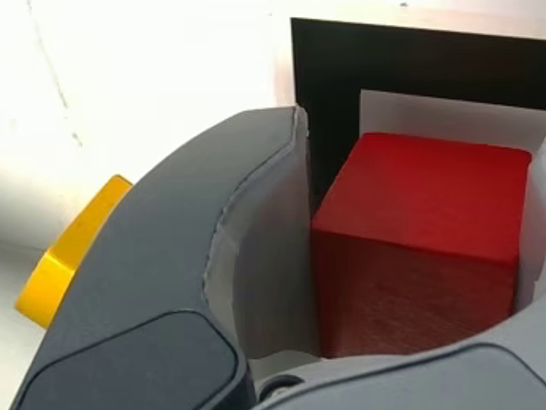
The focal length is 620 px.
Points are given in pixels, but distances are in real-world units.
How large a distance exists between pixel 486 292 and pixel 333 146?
7.4cm

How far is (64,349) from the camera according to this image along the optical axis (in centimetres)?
7.5

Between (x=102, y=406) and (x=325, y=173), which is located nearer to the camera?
(x=102, y=406)

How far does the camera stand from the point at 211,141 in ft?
0.350

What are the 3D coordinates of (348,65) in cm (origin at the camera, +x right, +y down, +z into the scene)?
(2.0, -3.6, 15.6)

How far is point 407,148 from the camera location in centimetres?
14.4

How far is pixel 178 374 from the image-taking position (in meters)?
0.070

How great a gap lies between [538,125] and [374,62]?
44mm

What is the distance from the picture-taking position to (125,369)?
7.1cm

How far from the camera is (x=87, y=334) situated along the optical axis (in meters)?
0.076

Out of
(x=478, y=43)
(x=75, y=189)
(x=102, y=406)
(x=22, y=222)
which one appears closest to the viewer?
(x=102, y=406)

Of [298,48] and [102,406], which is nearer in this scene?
[102,406]

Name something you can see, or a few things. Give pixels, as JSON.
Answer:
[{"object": "red cube", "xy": [421, 239]}, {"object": "yellow cube", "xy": [73, 255]}]

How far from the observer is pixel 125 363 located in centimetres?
7.2

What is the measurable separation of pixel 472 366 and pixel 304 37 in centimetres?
11.1

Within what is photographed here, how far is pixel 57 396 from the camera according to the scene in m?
0.070

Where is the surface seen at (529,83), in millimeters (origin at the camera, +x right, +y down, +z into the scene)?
(61, -29, 143)
